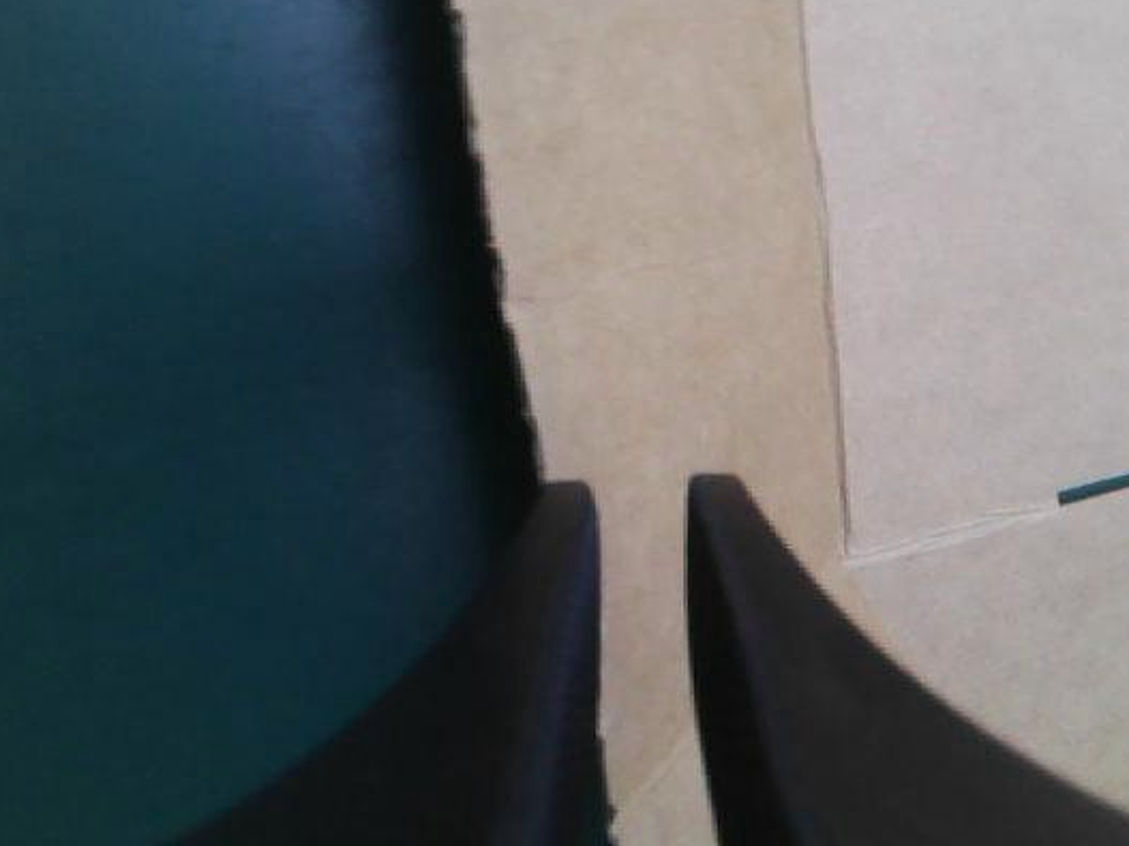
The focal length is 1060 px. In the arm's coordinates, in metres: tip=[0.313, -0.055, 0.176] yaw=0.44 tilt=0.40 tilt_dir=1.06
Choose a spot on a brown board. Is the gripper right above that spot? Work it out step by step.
Brown board: at (986, 142)
Going straight down, the gripper lands at: (471, 369)
Error right in the picture ≈ 0.122 m
Error up in the picture ≈ 0.044 m
Picture right, in the arm's axes = (cos(yaw), sin(yaw)) = (cos(0.44), sin(0.44)) = (0.905, 0.426)
Picture up, in the arm's axes = (-sin(yaw), cos(yaw)) = (-0.426, 0.905)
Move = error right × picture right + error up × picture up = 0.122 × (0.905, 0.426) + 0.044 × (-0.426, 0.905) = (0.092, 0.092) m
New position = tip + move = (0.313, -0.055) + (0.092, 0.092) = (0.405, 0.037) m
Length of the move = √(0.092² + 0.092²) = 0.130 m
Lined up (within 0.02 m)? 0.130 ≥ 0.02, so no
